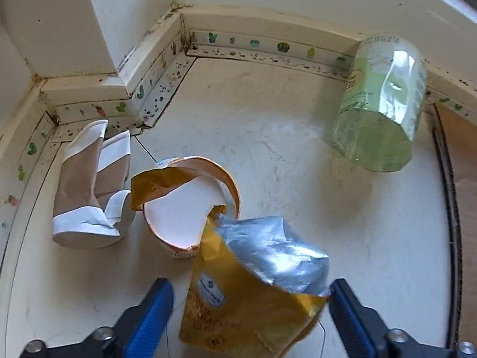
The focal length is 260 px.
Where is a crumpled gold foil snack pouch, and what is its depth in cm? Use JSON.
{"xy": [248, 310], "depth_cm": 8.6}
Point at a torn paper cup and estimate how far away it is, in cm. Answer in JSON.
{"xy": [186, 221], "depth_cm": 12.7}
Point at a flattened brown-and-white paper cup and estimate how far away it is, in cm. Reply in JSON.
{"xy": [91, 192], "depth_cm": 11.0}
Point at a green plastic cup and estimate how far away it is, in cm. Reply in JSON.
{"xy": [379, 108], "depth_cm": 12.3}
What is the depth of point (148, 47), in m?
0.153
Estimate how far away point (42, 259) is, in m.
0.136
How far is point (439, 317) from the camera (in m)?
0.138
